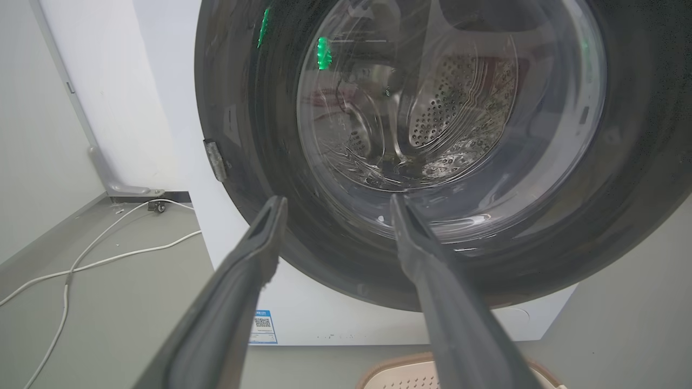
Is the spot at [53, 140] more in the foreground than the spot at [80, 365]? Yes or no?
=> No
Give me the range from the camera to the spot at [173, 104]. No need to be exact.
=> I'd estimate 29 cm.
If you measured straight from the spot at [173, 104] to the spot at [53, 140] with a ruler, what would you get? No need to be exact.
=> Roughly 87 cm.
